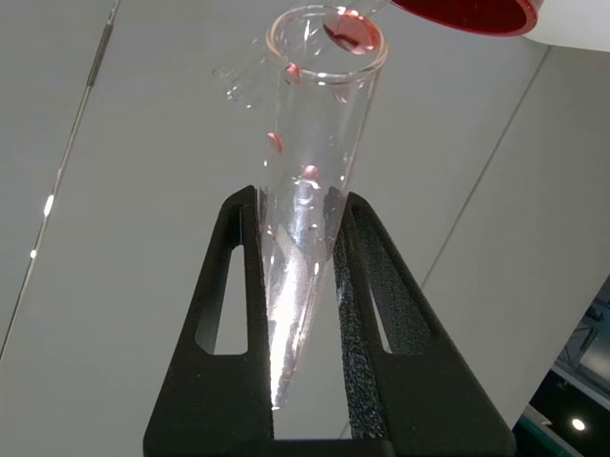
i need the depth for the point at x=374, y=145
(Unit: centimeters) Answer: 48.1 cm
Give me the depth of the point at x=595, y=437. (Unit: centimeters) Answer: 255.7 cm
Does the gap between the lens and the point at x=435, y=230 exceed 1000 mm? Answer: No
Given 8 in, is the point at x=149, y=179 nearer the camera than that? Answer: No
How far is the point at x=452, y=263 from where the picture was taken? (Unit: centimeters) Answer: 61.2 cm
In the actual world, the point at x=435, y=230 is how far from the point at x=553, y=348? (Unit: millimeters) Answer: 404 mm
